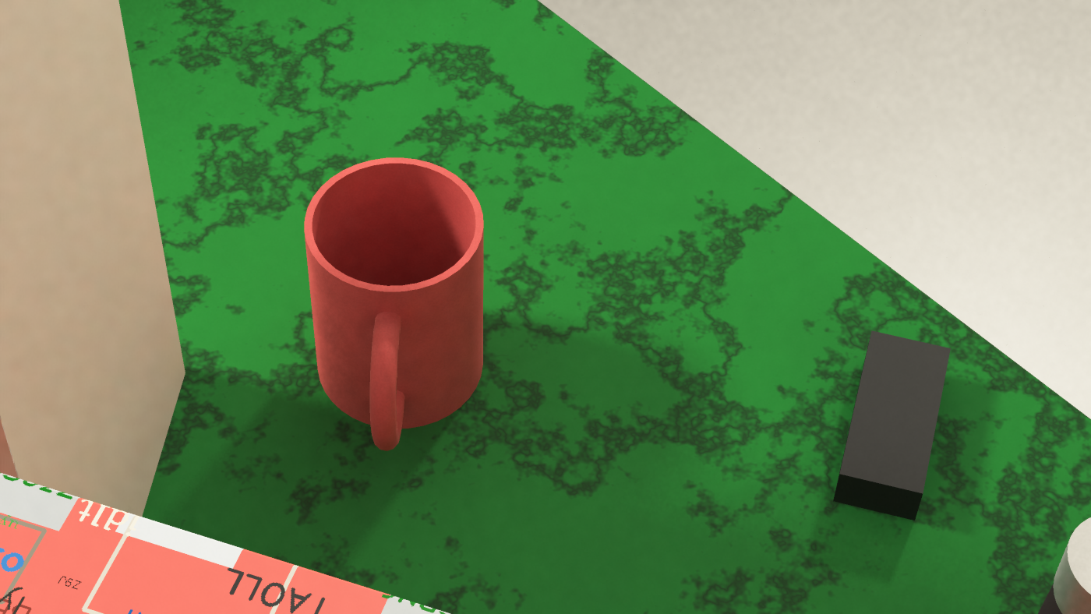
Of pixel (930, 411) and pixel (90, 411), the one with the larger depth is pixel (930, 411).
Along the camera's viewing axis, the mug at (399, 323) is 78.4 cm out.
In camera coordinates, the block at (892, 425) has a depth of 82.7 cm.
